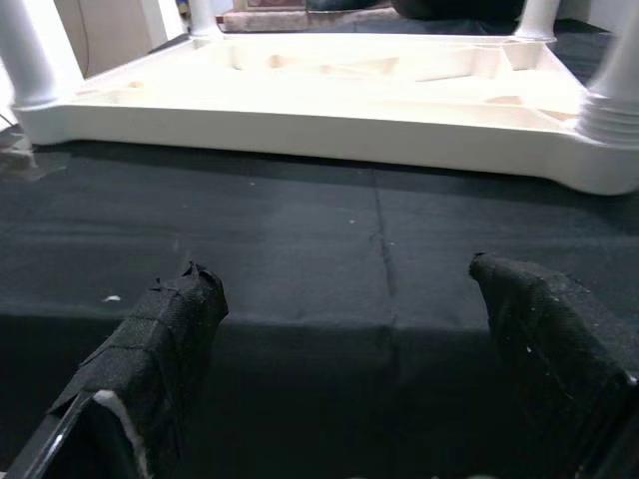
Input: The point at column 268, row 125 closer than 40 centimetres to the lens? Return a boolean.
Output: true
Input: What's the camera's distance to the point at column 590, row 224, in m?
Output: 0.224 metres
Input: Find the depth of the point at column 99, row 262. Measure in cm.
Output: 20.6 centimetres
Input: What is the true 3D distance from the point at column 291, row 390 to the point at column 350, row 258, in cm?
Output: 6.8 centimetres
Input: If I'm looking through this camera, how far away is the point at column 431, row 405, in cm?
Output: 16.4 centimetres
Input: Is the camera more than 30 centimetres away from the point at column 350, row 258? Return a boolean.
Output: false
